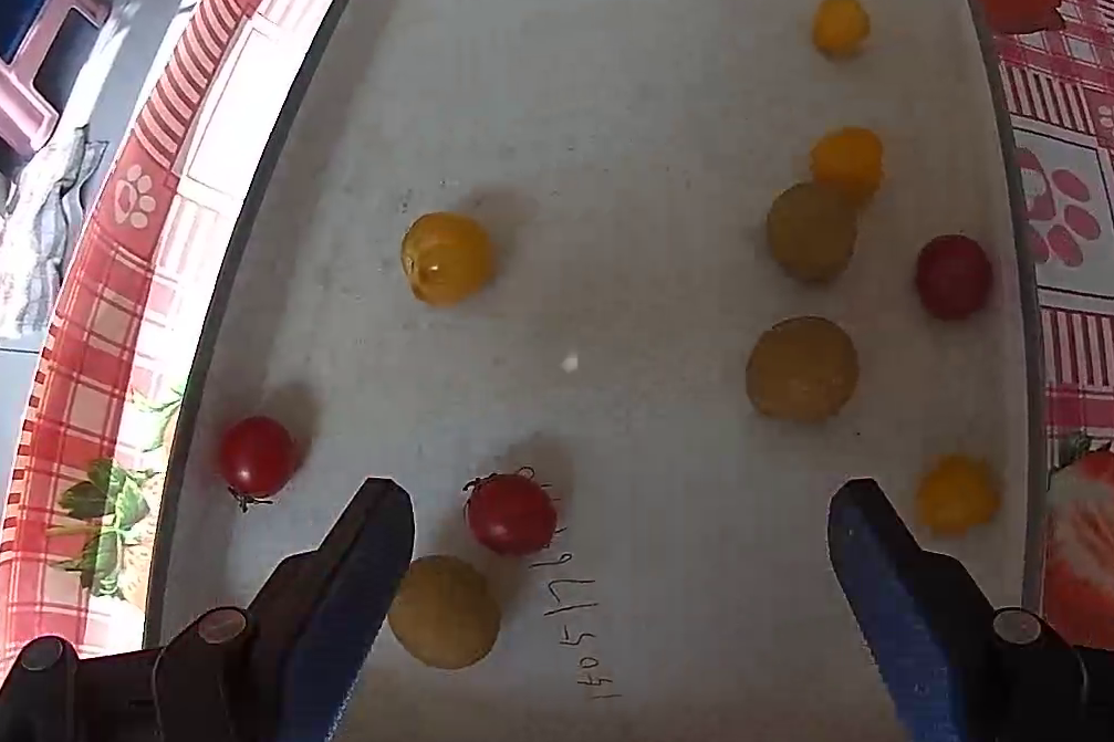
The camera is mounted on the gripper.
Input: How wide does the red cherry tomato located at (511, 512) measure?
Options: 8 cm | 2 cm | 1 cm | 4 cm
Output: 2 cm
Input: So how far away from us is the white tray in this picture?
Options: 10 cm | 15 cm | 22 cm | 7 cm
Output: 22 cm
